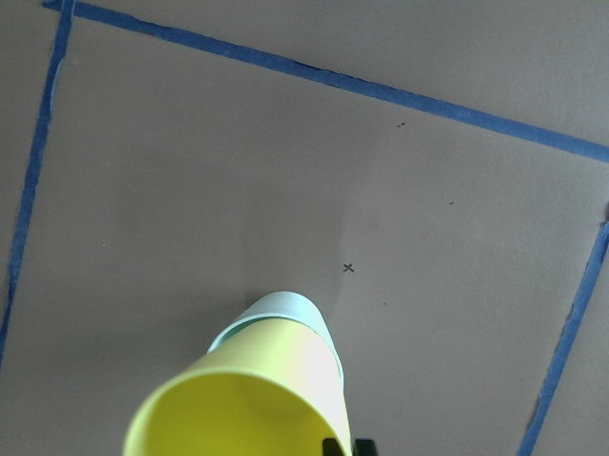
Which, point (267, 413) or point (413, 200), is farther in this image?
point (413, 200)

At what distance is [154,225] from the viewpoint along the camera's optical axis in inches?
12.43

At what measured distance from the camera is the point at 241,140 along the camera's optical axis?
0.306m

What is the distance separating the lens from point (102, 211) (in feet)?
1.036

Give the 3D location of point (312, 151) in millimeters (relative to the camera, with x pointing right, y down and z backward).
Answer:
(5, -52, -306)

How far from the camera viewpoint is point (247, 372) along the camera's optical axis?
0.155 meters

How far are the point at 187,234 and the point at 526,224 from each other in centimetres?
23.9

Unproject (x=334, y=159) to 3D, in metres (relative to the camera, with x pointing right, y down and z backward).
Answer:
(0.020, -0.047, -0.306)

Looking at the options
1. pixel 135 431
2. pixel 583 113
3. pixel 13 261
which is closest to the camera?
pixel 135 431

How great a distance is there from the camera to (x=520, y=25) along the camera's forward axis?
0.291 meters

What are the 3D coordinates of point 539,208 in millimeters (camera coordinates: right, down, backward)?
(162, -13, -305)

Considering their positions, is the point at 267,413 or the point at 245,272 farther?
the point at 245,272

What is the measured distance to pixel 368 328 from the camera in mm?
319

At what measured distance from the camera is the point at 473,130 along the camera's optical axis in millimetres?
300

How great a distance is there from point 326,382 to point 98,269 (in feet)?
0.710

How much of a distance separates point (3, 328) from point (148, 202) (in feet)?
0.491

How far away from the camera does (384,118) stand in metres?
0.301

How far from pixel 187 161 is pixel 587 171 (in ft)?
0.906

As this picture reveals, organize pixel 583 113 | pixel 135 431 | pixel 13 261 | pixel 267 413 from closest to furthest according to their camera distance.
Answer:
1. pixel 135 431
2. pixel 267 413
3. pixel 583 113
4. pixel 13 261

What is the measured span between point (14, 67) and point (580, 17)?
1.269 ft

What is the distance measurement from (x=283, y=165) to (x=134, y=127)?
0.352 ft

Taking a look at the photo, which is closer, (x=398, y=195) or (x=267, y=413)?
(x=267, y=413)

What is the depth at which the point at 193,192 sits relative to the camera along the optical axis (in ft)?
1.023
